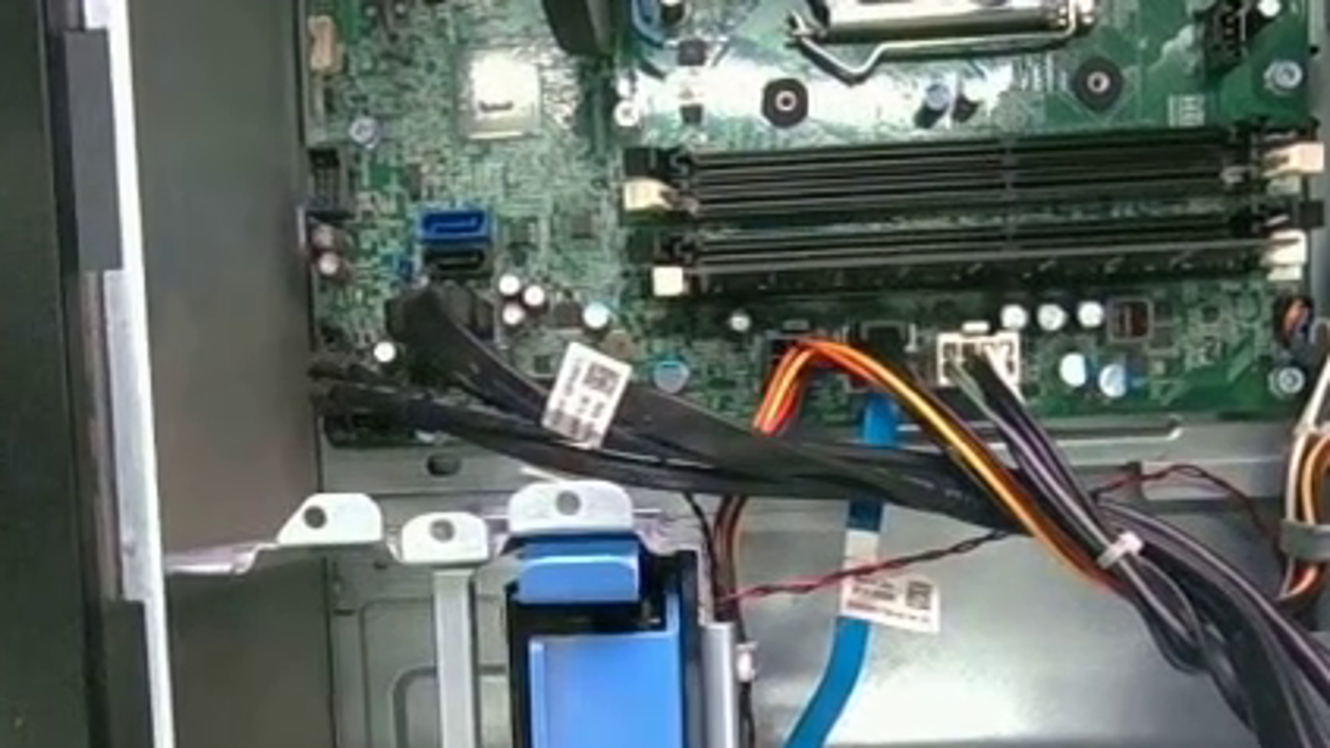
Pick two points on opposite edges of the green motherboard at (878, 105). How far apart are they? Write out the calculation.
True span ≈ 24.7 cm
Endpoints: (306, 105), (1309, 105)
Span in the image = 1309 - 306 = 1003 px
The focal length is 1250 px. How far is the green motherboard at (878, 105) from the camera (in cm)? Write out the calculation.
Depth = focal length · true span / span in the image = 1250 · 24.7 / 1003 = 30.8 cm
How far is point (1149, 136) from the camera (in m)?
0.29
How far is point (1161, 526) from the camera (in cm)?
26.1
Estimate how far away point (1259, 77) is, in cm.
29.9
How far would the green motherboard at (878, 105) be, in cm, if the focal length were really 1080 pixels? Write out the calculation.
Depth = focal length · true span / span in the image = 1080 · 24.7 / 1003 = 26.6 cm
